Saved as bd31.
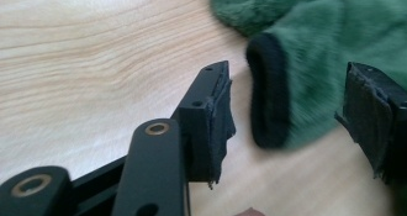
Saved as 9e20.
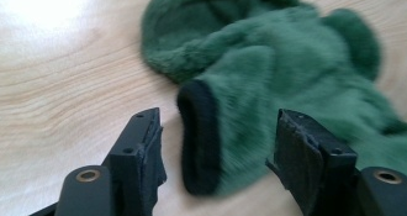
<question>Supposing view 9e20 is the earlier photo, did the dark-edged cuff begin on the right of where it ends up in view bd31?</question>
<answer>no</answer>
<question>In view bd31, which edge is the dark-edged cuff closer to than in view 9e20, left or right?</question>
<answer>right</answer>
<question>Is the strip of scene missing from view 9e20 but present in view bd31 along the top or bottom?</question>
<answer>bottom</answer>
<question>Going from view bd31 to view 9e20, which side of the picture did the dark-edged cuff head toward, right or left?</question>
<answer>left</answer>
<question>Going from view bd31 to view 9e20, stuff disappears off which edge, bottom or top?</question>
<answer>bottom</answer>
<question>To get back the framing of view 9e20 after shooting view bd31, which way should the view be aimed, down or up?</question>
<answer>up</answer>
